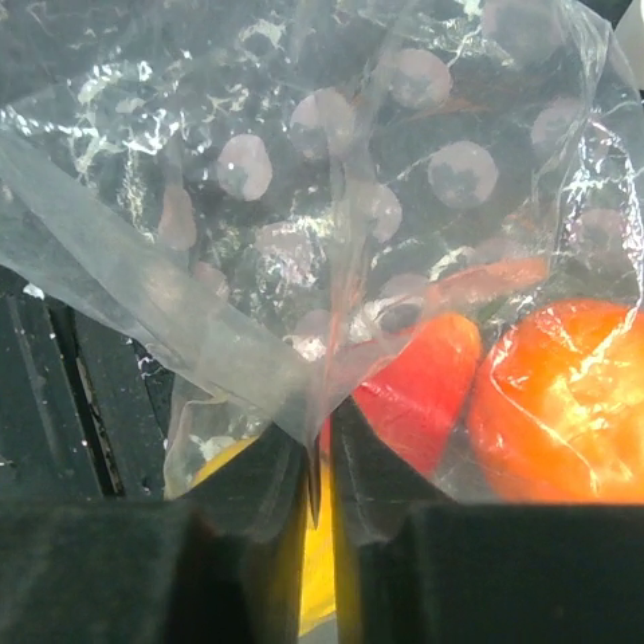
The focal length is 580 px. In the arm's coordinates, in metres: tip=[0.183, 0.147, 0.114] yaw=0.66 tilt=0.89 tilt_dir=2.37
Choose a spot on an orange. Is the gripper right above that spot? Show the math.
Orange: at (586, 415)
Where the gripper would land: (360, 373)
Error right in the picture ≈ 0.077 m
Error up in the picture ≈ -0.009 m
Picture right, in the arm's axes = (cos(yaw), sin(yaw)) = (cos(0.66), sin(0.66)) = (0.790, 0.613)
Picture up, in the arm's axes = (-sin(yaw), cos(yaw)) = (-0.613, 0.790)
Move = error right * picture right + error up * picture up = 0.077 * (0.790, 0.613) + (-0.009) * (-0.613, 0.790) = (0.066, 0.040) m
Target = tip + move = (0.183, 0.147) + (0.066, 0.040) = (0.249, 0.187) m
Distance to move = sqrt(0.066^2 + 0.040^2) = 0.077 m
Lined up (within 0.02 m)? 0.077 >= 0.02, so no
